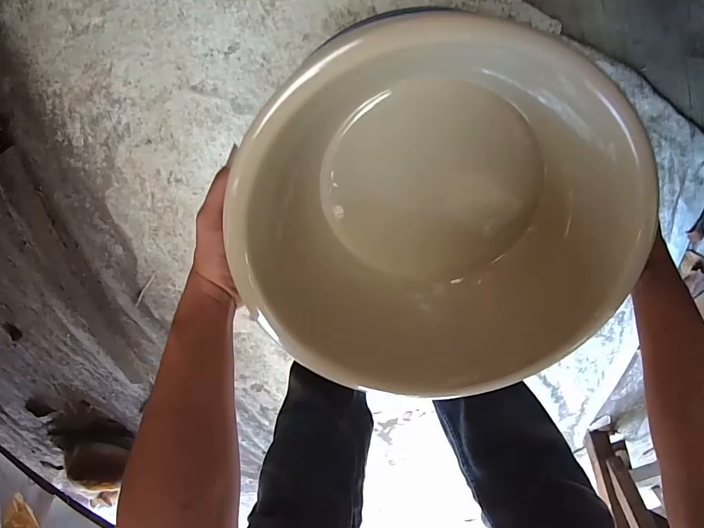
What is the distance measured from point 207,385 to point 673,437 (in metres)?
0.333

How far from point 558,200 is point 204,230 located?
11.68 inches

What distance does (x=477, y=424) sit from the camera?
48.3 cm

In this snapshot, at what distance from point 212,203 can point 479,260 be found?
0.288m

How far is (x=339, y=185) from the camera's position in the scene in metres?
0.398

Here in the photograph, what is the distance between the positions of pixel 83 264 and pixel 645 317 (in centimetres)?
75.7

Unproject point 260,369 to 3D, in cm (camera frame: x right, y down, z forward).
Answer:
(-16.5, 18.0, 75.9)

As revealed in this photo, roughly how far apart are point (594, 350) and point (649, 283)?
488mm

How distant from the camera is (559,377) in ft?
2.532

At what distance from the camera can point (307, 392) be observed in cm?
55.1

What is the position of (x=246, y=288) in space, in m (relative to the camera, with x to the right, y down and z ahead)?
(-0.081, 0.017, 0.331)

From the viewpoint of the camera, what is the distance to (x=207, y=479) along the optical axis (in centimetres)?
25.2

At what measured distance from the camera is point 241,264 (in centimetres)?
31.8

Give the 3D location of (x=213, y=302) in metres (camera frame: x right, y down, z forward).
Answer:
(-0.105, 0.026, 0.325)

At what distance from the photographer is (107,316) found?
0.678 metres

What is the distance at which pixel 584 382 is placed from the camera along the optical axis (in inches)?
30.75

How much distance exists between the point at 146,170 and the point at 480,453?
0.552 m

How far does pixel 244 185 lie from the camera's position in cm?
28.6
